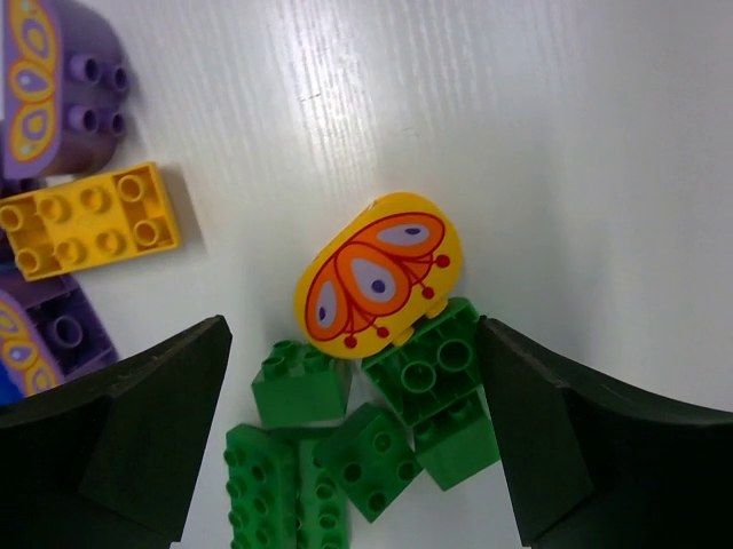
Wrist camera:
If a pointer landed on the yellow rounded plastic brick at x=387, y=271 when it was meant for the purple brick at x=67, y=79, which direction would correct it, left or right?
A. right
B. left
B.
On a mirror-reversed display of this view, which side of the purple brick at x=67, y=79 would the yellow rounded plastic brick at x=387, y=271 show up on, right or left?
A. right
B. left
B.
